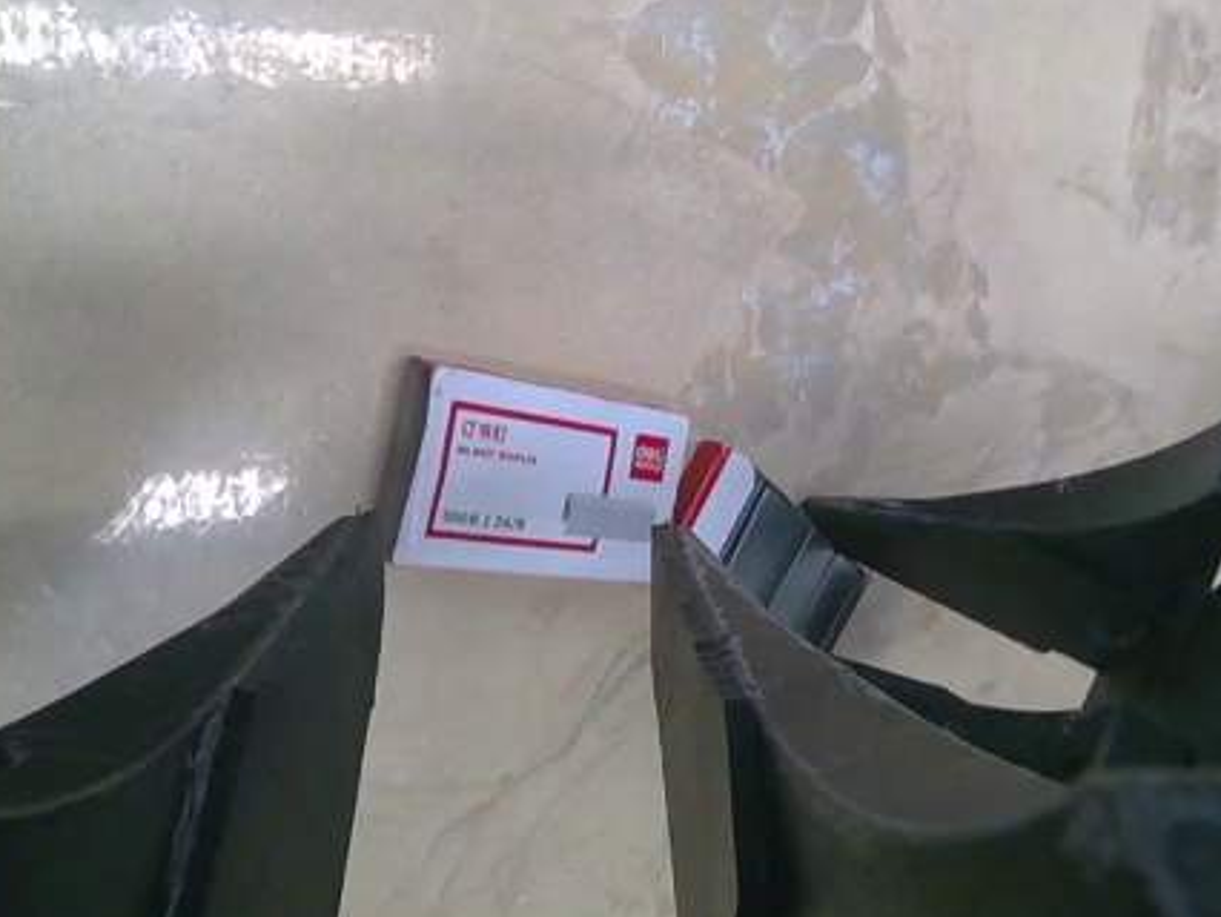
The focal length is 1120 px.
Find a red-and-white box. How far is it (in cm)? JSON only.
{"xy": [537, 477], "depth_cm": 22.7}
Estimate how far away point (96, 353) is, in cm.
18.2
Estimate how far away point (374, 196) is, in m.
0.21
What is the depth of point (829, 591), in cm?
29.2
